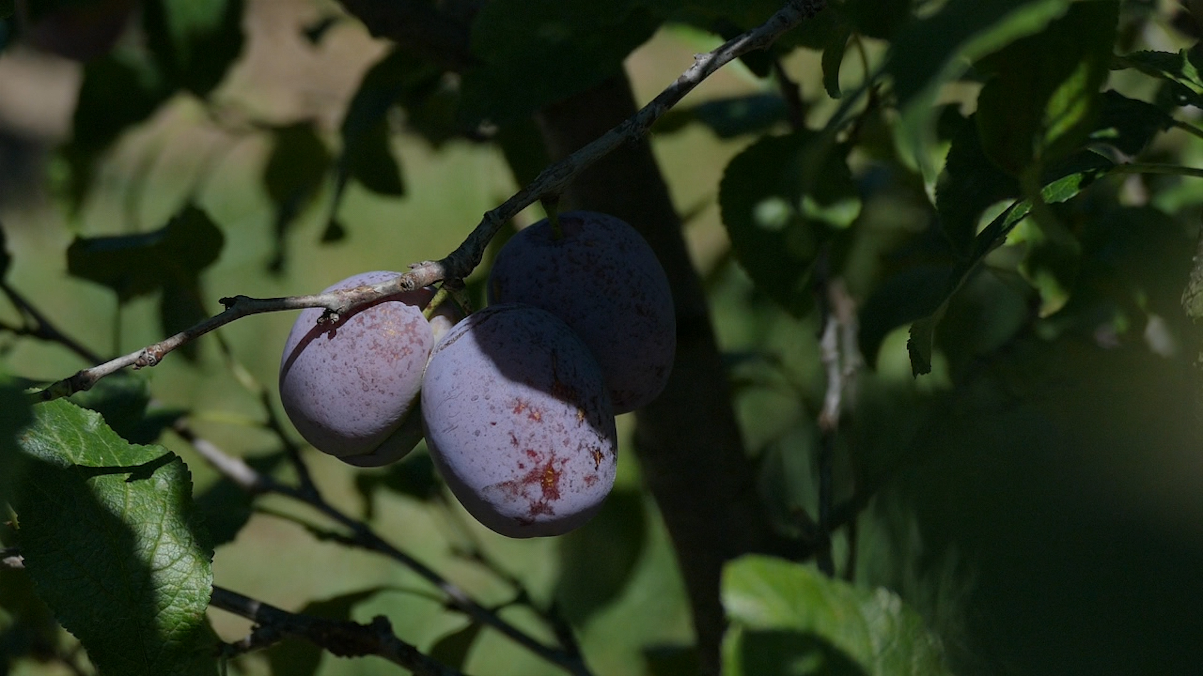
The physical width of the green leaf located at (114, 544) comes out to 3.6 cm.
The true width of the pale waxy plum located at (519, 422) is 3.7 cm.
The estimated width of the plum cluster is 8.1 cm.
